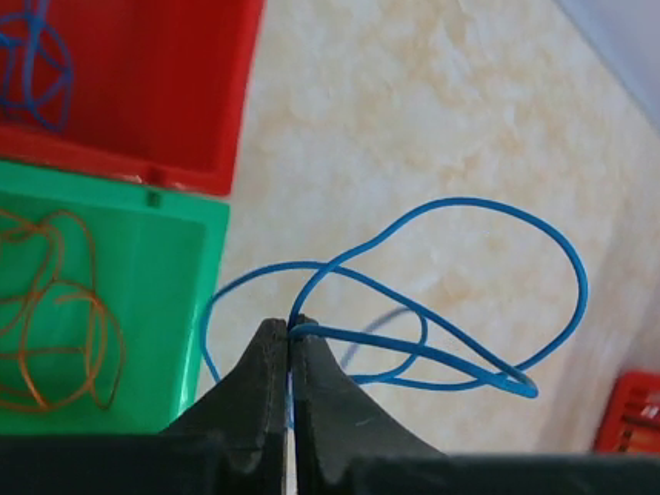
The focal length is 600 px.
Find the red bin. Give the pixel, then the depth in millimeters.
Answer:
(174, 56), 289 millimeters

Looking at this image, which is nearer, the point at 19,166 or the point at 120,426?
the point at 19,166

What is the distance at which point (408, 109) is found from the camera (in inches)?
16.35

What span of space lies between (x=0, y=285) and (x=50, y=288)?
0.02 metres

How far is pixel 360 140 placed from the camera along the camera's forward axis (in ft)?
1.29

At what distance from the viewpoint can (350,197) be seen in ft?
1.30

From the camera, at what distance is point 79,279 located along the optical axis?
294mm

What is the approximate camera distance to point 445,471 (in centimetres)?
3.3

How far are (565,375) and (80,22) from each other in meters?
0.51

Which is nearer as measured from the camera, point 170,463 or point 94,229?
point 170,463

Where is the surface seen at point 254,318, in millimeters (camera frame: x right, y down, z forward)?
(-46, 43, 363)

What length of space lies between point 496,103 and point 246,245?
0.23 meters

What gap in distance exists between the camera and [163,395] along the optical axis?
25.5 cm

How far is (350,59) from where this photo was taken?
1.249 feet

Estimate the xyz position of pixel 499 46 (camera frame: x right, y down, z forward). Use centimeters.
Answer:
(12.6, -15.1, 46.2)

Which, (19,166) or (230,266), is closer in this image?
(19,166)

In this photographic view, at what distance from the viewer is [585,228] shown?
56.2cm

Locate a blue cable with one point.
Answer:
[465,288]

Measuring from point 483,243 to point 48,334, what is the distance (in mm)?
327
